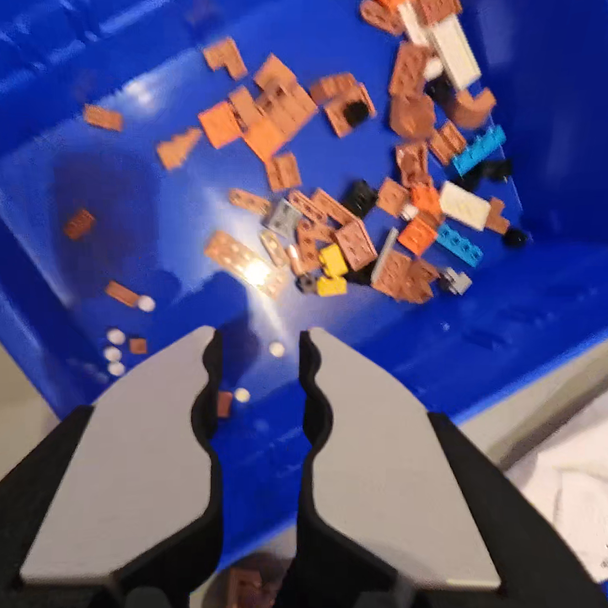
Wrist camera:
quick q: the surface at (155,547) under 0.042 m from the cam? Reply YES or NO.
NO

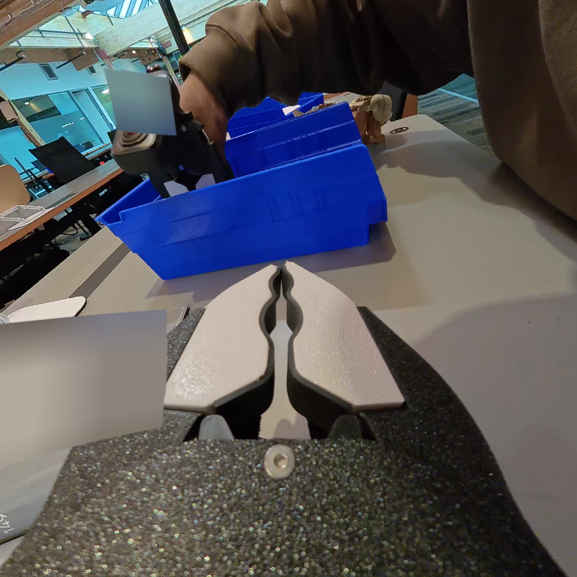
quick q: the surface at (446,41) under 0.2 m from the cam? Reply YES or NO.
NO

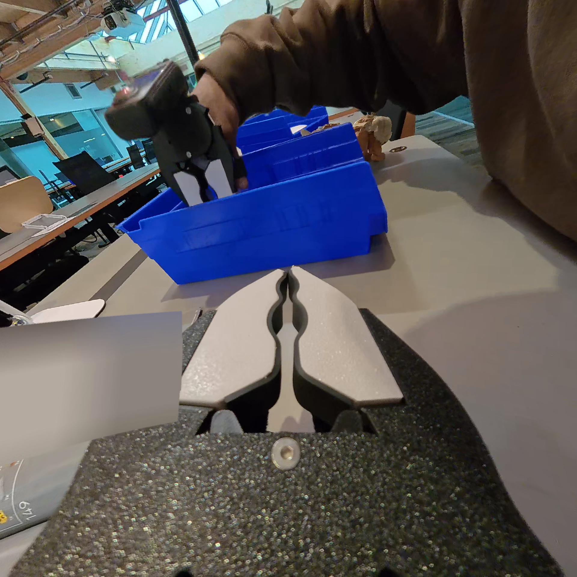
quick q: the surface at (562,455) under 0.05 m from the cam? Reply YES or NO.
NO

